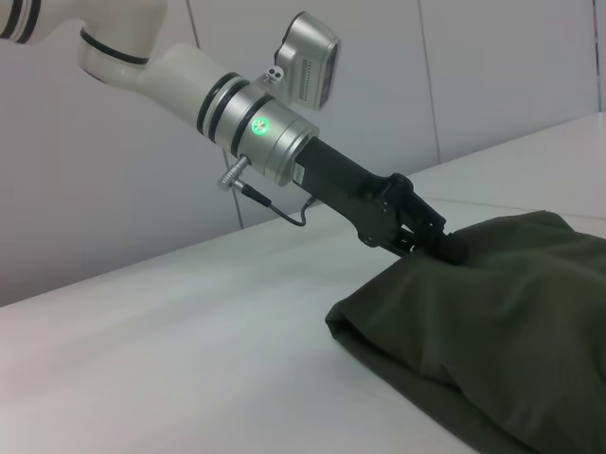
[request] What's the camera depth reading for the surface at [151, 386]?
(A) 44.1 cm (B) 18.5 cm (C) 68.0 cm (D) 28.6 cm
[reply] A
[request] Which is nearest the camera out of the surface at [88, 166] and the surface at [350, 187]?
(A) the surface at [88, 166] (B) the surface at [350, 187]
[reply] B
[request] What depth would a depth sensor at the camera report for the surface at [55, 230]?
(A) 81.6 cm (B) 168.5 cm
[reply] A
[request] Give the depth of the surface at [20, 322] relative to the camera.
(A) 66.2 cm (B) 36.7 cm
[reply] A
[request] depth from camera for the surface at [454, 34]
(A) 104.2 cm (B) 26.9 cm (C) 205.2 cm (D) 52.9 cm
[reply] A
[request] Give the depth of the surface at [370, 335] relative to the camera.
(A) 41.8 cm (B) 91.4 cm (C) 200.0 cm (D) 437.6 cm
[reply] A
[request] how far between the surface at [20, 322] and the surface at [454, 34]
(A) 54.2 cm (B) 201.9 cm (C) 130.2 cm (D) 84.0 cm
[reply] D
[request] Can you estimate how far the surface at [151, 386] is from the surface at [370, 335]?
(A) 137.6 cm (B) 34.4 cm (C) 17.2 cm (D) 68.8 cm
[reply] C
